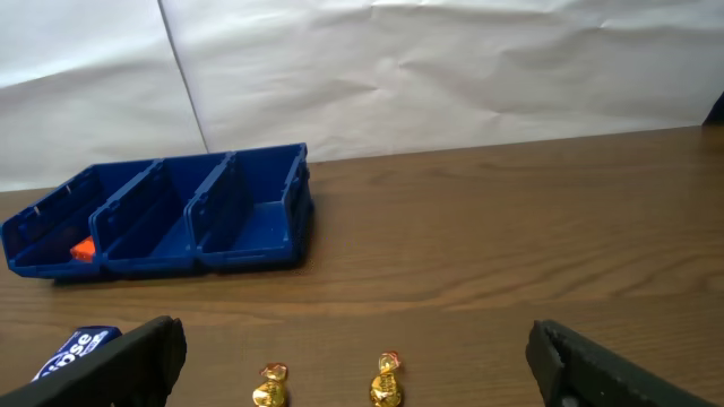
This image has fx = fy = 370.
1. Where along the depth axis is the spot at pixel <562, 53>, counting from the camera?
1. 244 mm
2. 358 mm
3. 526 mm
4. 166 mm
3
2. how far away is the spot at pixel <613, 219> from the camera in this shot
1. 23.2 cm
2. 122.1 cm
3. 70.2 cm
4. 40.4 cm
4
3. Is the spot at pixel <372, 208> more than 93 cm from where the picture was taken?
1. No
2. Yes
1
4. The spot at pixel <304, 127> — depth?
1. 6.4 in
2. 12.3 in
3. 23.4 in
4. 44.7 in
3
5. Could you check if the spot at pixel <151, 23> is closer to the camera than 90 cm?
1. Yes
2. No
1
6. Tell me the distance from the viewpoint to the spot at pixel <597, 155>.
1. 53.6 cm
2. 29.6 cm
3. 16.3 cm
1
